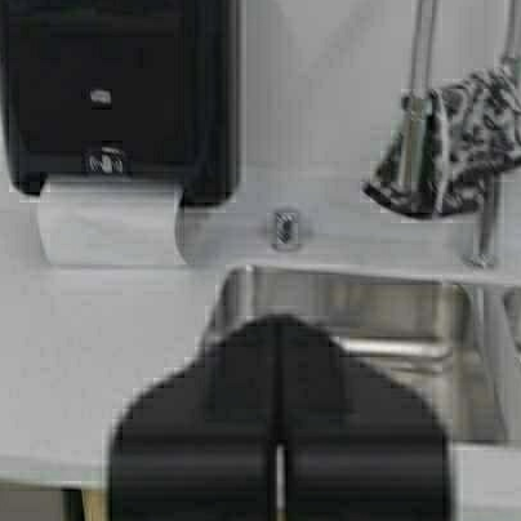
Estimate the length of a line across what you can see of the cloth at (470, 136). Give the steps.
Physical size: about 21.3 cm
Edges: (388, 208), (517, 96)
Size in pixels = sqrt((517 - 388)^2 + (208 - 96)^2) = 171 px
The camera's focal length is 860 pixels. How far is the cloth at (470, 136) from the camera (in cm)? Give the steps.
Distance = focal length * physical size / size in pixels = 860 * 21.3 / 171 = 107.1 cm
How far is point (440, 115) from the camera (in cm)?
95.9
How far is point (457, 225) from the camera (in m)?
1.239
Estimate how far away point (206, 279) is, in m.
1.148
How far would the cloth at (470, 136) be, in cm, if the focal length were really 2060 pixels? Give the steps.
Distance = focal length * physical size / size in pixels = 2060 * 21.3 / 171 = 256.6 cm
